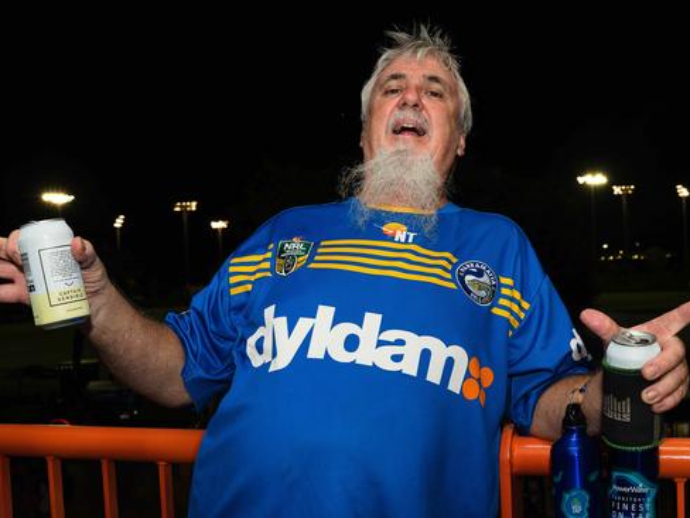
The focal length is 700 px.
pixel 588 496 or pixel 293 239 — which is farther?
pixel 293 239

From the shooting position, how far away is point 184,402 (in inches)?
97.7

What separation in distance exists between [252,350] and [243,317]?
182mm

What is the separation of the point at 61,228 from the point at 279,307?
0.66 m

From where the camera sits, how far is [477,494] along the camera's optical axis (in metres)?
2.08

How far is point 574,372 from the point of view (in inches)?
86.7

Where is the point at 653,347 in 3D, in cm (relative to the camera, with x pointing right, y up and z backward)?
(78, -22, -171)

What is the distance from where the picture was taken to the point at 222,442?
2.16 metres

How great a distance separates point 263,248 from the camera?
8.06 ft

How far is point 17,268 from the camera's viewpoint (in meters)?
2.18

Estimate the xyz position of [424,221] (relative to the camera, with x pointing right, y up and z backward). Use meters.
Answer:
(0.28, 0.13, -2.45)

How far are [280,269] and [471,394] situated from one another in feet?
2.47

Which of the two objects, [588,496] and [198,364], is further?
[198,364]

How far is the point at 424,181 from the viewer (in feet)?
8.41

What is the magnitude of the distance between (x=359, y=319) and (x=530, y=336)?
58cm

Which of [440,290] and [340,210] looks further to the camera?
[340,210]

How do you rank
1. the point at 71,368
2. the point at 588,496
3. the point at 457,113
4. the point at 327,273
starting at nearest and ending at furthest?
1. the point at 588,496
2. the point at 327,273
3. the point at 457,113
4. the point at 71,368

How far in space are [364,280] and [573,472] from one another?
2.70 ft

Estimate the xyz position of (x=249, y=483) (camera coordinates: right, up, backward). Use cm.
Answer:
(-28, -66, -206)

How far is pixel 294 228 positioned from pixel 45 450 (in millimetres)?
1237

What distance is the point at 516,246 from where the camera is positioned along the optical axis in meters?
2.33

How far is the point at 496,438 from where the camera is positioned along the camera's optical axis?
2217 mm

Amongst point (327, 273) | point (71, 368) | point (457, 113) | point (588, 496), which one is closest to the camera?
point (588, 496)
